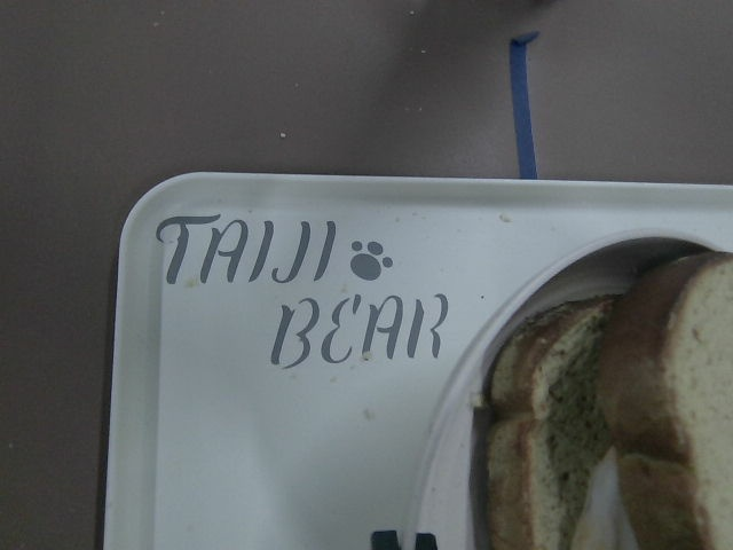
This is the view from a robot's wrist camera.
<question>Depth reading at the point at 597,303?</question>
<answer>17.0 cm</answer>
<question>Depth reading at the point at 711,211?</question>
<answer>29.7 cm</answer>
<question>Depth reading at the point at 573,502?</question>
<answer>15.2 cm</answer>
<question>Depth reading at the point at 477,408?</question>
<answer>16.5 cm</answer>
